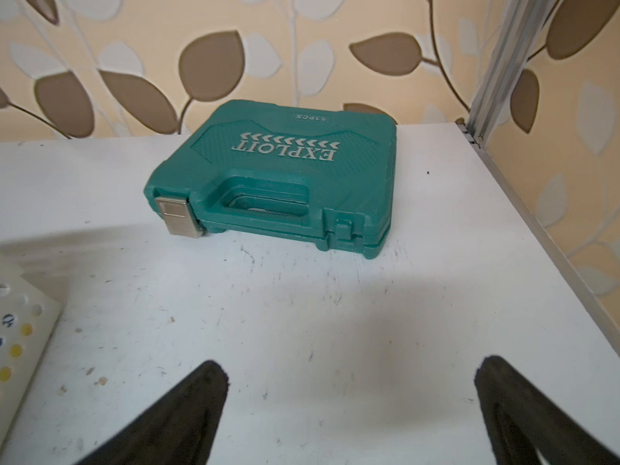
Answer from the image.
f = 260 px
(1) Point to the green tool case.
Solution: (x=275, y=177)
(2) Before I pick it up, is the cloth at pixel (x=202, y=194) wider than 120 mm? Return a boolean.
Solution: not found
